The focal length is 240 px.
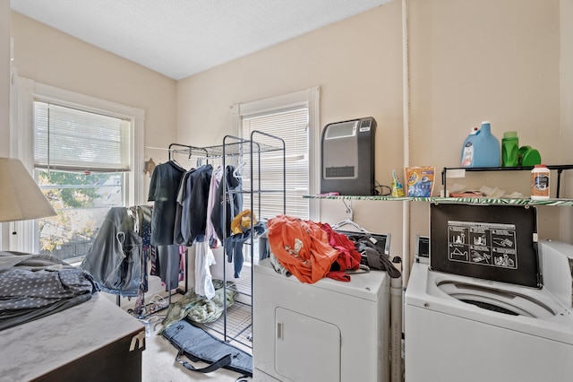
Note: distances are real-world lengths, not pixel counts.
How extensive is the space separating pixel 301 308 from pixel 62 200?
253cm

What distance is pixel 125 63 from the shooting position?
2719mm

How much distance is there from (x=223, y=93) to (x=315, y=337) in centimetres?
268

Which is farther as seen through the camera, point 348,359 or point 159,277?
point 159,277

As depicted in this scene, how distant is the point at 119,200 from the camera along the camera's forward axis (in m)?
2.78

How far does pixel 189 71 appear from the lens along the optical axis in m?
3.02

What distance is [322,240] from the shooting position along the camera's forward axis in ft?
4.91

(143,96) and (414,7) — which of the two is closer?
(414,7)

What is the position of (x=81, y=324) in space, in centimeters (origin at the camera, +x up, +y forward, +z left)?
(-55, 99, 85)

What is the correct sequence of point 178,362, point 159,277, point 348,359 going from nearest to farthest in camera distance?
1. point 348,359
2. point 178,362
3. point 159,277

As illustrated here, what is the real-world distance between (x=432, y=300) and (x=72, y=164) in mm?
3158

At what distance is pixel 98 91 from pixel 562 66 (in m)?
3.77

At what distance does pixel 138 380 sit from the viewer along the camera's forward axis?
978 millimetres

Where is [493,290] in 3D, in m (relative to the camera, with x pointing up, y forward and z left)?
(-0.55, 1.31, -1.15)

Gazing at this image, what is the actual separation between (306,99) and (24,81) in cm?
243

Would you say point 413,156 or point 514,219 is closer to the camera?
point 514,219

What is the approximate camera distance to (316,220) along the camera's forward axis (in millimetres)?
2238

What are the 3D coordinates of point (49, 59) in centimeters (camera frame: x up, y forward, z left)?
(120, 217, 216)

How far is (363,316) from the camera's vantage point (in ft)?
3.84

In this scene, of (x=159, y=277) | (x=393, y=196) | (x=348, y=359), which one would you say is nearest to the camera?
(x=348, y=359)

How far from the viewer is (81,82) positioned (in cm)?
238

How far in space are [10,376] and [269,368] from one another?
1.17 m

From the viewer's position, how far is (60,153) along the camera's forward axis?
2.28 m
